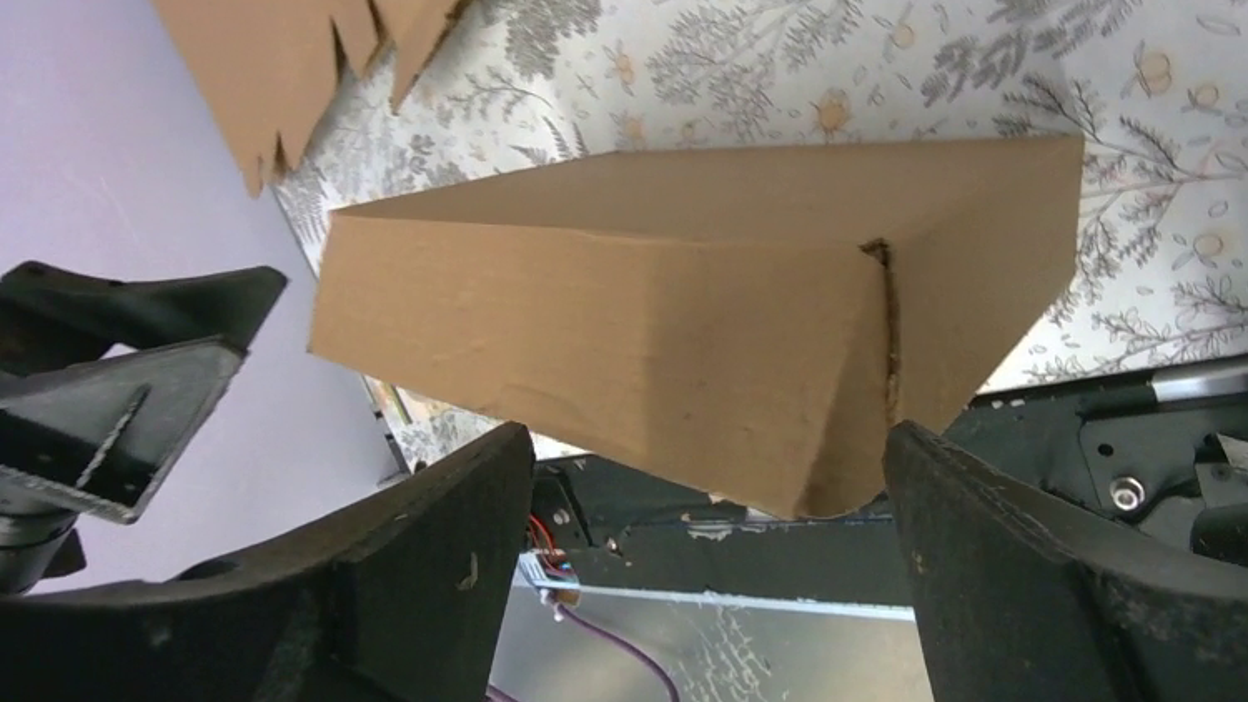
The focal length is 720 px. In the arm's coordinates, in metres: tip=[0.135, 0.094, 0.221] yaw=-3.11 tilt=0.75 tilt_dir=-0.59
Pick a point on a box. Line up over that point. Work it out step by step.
Box: at (698, 306)
Going straight down, the gripper lands at: (751, 401)
Gap right in the picture ≈ -0.023 m
Gap up in the picture ≈ 0.014 m
Picture right, in the arm's axes = (cos(yaw), sin(yaw)) = (cos(-3.11), sin(-3.11)) = (-1.000, -0.032)
Picture up, in the arm's axes = (-sin(yaw), cos(yaw)) = (0.032, -1.000)
Move = gap right · picture right + gap up · picture up = -0.023 · (-1.000, -0.032) + 0.014 · (0.032, -1.000) = (0.023, -0.013) m
New position = tip + move = (0.135, 0.094) + (0.023, -0.013) = (0.158, 0.081) m
Length of the move = √(0.023² + (-0.013)²) = 0.026 m
Lined up before moving (within 0.02 m)? 0.026 ≥ 0.02, so no
